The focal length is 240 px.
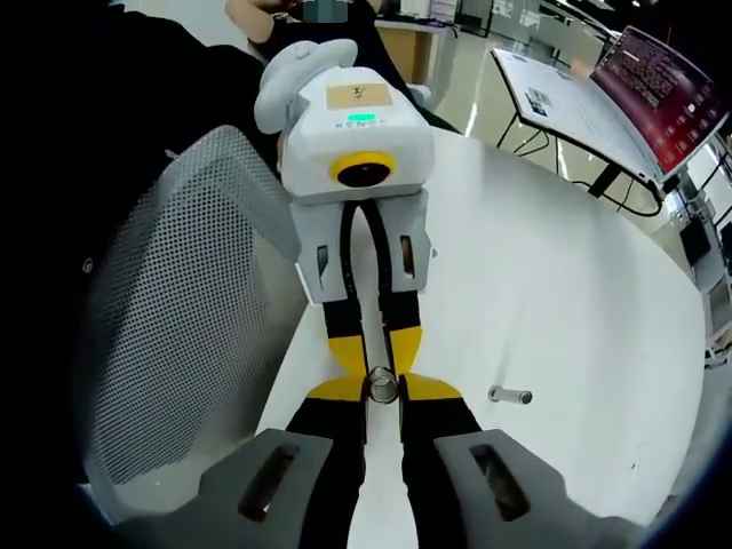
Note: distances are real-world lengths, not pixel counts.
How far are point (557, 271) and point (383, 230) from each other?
10.11 inches

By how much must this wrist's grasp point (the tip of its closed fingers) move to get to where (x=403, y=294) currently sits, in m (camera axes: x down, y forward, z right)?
(-0.046, 0.019, 0.012)

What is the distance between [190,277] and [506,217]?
0.355 metres

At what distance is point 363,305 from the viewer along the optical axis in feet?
0.778

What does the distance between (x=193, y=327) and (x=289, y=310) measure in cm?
11.9

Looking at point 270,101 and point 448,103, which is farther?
point 448,103

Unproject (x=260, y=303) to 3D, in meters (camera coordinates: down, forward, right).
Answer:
(0.036, 0.228, -0.119)

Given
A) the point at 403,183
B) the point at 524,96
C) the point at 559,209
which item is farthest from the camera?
the point at 559,209

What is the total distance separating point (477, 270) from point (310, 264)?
189mm

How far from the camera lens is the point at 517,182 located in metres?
0.315

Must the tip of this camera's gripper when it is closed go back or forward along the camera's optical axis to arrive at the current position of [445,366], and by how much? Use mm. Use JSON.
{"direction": "forward", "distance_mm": 85}

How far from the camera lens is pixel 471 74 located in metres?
2.167

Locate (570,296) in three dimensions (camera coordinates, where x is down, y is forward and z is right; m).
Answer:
(0.036, 0.236, 0.249)

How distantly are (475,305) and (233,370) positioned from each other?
0.259 metres

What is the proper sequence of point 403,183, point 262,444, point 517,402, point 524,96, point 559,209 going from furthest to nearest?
1. point 559,209
2. point 524,96
3. point 517,402
4. point 403,183
5. point 262,444

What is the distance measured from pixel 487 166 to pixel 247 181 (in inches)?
13.13

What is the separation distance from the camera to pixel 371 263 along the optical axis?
0.257 metres

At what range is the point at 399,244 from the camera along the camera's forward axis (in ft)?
0.471

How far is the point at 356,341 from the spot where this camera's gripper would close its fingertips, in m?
0.029

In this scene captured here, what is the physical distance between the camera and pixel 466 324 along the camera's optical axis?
0.227 meters

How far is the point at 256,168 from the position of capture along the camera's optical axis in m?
0.164

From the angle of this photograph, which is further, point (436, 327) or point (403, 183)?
point (436, 327)

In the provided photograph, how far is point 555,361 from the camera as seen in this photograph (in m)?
0.204

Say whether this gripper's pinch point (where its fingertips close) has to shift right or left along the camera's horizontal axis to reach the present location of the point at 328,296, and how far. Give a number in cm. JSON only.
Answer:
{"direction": "left", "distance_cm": 3.2}

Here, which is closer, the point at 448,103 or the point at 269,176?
the point at 269,176

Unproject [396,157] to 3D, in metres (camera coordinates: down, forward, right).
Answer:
(-0.044, 0.089, 0.008)

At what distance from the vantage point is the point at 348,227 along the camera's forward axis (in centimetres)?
14.7
